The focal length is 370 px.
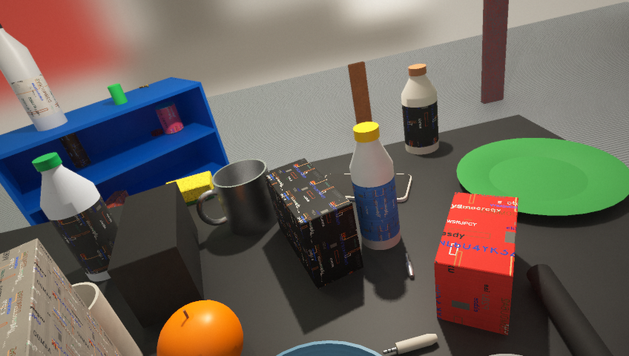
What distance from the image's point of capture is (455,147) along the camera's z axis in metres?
0.687

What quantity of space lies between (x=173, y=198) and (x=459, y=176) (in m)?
0.431

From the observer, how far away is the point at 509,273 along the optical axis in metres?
0.318

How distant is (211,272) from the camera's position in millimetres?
519

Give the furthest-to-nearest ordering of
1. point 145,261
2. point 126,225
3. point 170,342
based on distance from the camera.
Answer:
1. point 126,225
2. point 145,261
3. point 170,342

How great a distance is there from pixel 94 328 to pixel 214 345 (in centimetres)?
10.1

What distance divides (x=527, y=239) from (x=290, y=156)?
2.363 meters

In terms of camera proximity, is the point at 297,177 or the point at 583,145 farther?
the point at 583,145

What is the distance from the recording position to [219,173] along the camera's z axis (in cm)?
58.7

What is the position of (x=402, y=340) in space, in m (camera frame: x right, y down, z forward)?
(0.088, 0.164, 0.371)

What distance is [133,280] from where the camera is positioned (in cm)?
42.1

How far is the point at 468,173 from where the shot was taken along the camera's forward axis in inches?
23.01

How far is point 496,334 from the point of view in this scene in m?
0.357

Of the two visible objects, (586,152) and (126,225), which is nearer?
(126,225)

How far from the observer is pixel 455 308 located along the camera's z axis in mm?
366

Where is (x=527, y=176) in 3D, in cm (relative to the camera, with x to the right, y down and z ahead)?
(32.3, -0.3, 56.1)

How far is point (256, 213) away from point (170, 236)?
145mm

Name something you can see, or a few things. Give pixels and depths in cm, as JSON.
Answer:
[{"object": "plate", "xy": [546, 175], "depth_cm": 55.3}, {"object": "mug", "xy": [241, 199], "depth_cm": 54.2}, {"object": "bottle", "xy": [77, 215], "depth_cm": 50.1}, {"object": "box", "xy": [477, 262], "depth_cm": 33.6}]
